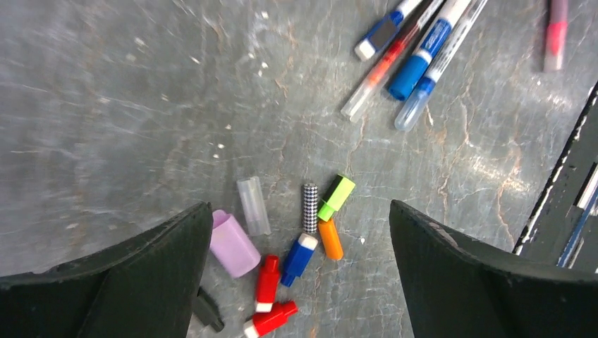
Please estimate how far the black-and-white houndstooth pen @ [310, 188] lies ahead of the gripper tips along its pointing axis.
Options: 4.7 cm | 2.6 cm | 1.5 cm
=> 4.7 cm
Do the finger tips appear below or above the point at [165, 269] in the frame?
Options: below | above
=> above
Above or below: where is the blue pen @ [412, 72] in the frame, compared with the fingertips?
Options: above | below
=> above
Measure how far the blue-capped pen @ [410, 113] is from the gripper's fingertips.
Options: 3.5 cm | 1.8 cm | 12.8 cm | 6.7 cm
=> 12.8 cm
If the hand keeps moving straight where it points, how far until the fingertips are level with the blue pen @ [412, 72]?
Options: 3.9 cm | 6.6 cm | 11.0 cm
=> 11.0 cm
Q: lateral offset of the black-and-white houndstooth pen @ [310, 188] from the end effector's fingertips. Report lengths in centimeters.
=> Right 0.7 cm
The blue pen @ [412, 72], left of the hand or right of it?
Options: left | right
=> right
